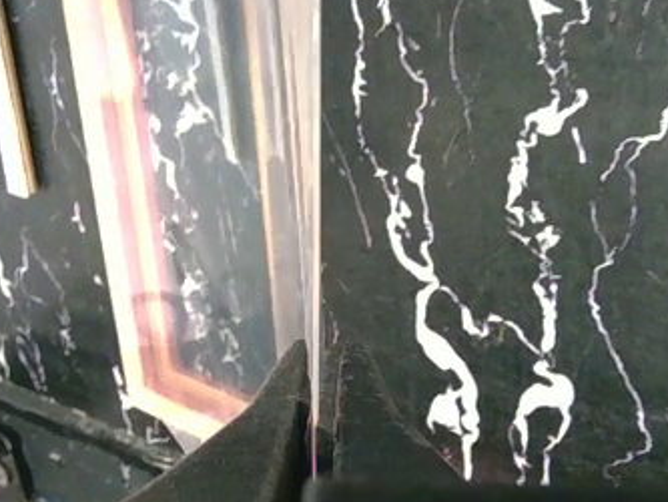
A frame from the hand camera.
**Question:** Distance of the surface at x=490, y=440 from the lens (inches)? Number only.
**Answer:** 13.1

**Question:** Distance of the surface at x=45, y=87 from the lens (inches)? Number only.
**Answer:** 16.9

**Question:** Distance of the surface at x=229, y=11 from the lens (inches)? Number only.
**Answer:** 13.1

**Question:** Distance of the surface at x=438, y=436 from the lens (inches)? Number only.
**Answer:** 13.7

**Question:** Distance of the surface at x=532, y=474 from the lens (inches)? Number only.
**Answer:** 12.8

**Question:** Distance of the surface at x=41, y=290 from the lens (inches)? Number only.
**Answer:** 19.8

**Question:** Estimate how far from the lens the surface at x=560, y=342 is. [inches] Number only.
**Answer:** 11.7

